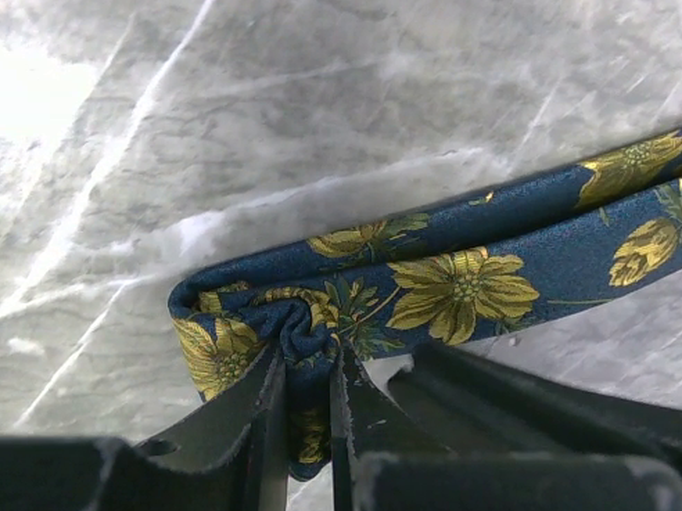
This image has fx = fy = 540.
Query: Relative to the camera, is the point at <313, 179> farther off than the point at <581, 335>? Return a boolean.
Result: False
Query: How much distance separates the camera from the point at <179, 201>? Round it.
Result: About 14 cm.
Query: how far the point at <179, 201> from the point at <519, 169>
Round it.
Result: Roughly 10 cm in a straight line.
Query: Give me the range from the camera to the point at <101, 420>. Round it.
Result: It's about 16 cm away.
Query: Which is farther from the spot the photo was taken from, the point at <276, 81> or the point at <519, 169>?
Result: I think the point at <519, 169>.
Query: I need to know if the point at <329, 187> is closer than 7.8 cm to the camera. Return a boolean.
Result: False
